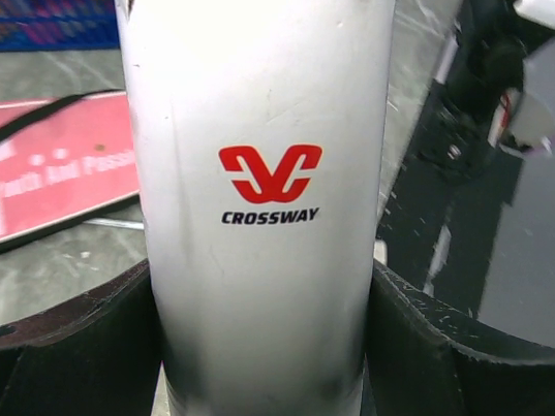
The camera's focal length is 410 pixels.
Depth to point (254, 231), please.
about 8.5 cm

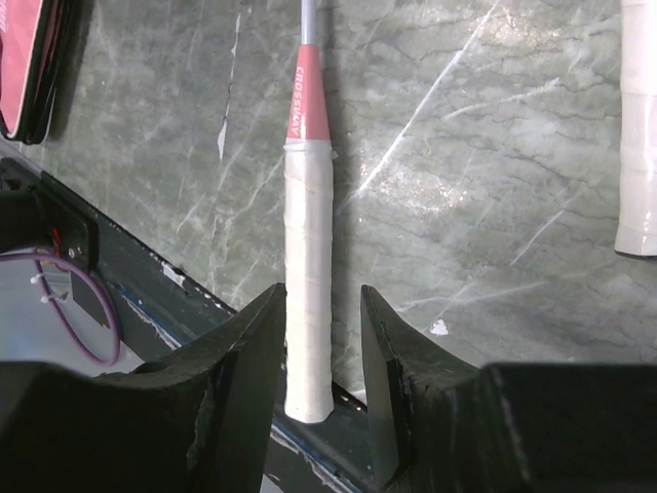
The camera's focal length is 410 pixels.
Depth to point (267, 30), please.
about 22.3 cm

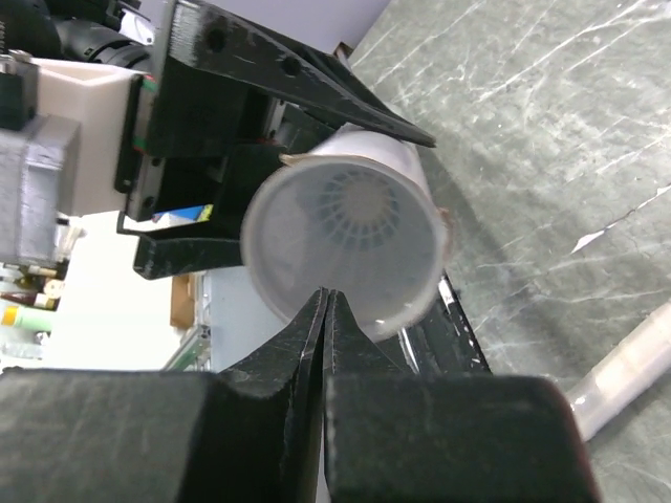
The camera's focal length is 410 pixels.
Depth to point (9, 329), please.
about 202.6 cm

